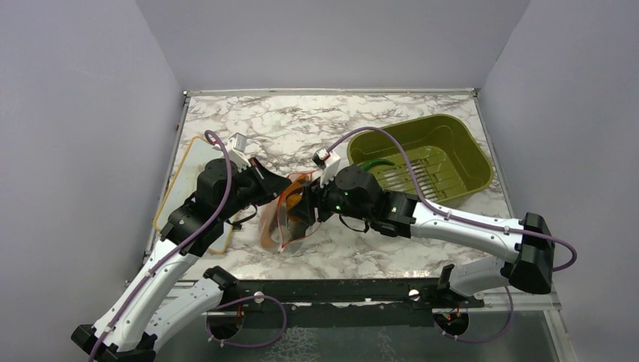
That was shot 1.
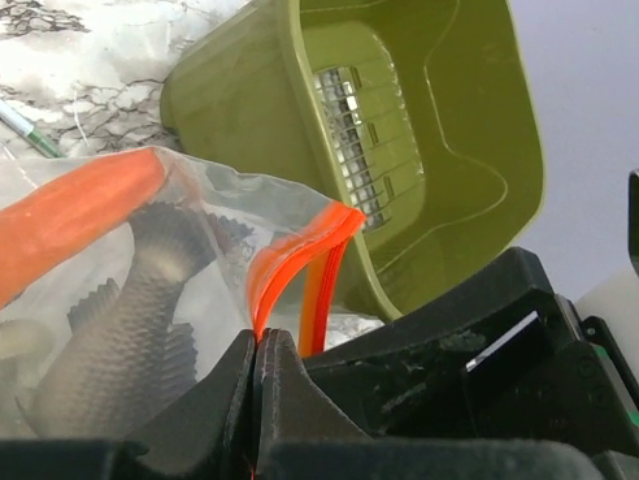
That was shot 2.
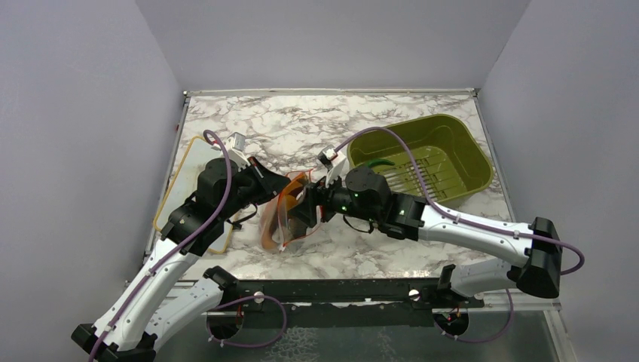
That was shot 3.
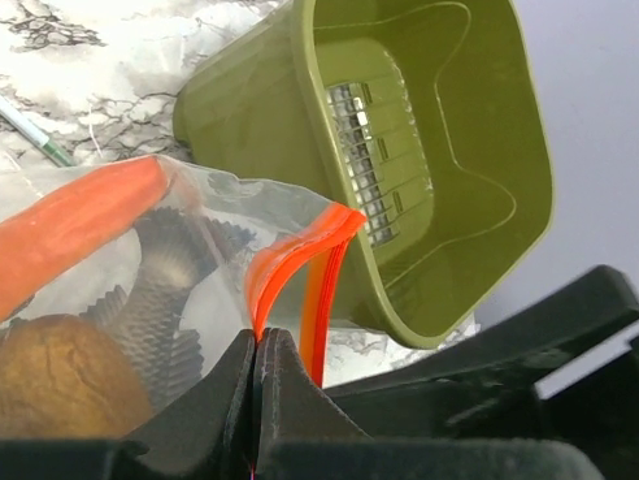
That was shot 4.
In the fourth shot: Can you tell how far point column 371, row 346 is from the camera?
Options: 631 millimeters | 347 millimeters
631 millimeters
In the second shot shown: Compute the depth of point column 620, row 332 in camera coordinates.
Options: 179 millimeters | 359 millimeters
179 millimeters
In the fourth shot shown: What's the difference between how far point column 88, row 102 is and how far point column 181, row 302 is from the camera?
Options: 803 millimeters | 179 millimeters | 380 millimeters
179 millimeters
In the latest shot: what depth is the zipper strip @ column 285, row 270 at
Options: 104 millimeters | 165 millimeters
165 millimeters
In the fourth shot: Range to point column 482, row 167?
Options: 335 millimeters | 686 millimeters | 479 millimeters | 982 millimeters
686 millimeters
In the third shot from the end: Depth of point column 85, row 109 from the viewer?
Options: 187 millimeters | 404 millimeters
404 millimeters
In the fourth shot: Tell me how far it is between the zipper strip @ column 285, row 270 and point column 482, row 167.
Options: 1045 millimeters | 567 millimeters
567 millimeters
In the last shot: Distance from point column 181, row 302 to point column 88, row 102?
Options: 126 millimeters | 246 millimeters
246 millimeters
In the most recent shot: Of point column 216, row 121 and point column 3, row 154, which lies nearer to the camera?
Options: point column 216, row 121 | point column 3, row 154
point column 3, row 154
